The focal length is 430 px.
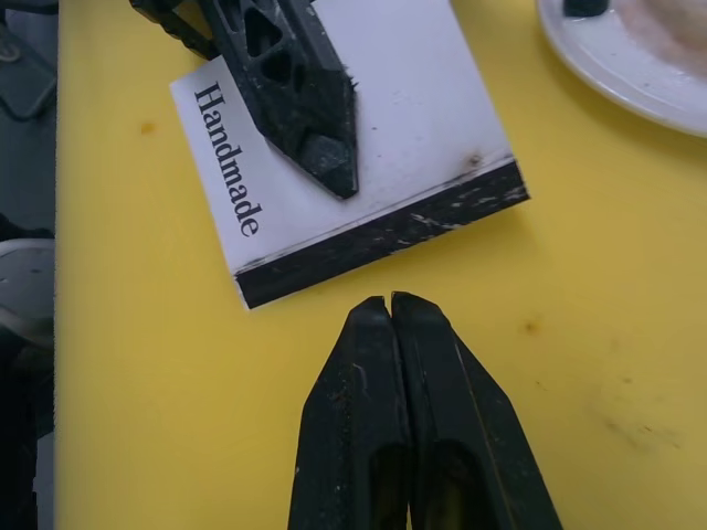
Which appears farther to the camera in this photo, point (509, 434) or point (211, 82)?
point (211, 82)

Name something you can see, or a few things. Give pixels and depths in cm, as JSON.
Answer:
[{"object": "dark striking strip", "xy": [387, 237], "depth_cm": 11.5}]

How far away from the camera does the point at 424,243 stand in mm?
122

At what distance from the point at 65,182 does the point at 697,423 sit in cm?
20.6

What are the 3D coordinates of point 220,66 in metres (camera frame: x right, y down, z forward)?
(-0.040, -0.059, 0.130)

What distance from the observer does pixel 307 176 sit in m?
0.119

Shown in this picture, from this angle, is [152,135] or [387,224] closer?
[387,224]

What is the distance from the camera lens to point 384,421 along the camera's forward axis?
0.060 meters

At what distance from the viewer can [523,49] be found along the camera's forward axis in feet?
0.509

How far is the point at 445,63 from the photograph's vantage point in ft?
0.365

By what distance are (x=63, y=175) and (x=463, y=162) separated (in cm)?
14.5

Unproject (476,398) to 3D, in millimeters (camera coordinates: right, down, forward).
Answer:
(19, 22, 66)

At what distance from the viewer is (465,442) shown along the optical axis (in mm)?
58

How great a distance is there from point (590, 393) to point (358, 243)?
6.9cm

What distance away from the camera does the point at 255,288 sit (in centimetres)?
12.2

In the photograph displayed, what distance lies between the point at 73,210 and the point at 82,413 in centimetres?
7.2

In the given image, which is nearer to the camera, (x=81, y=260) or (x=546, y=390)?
(x=546, y=390)

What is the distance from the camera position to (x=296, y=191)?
0.395 feet
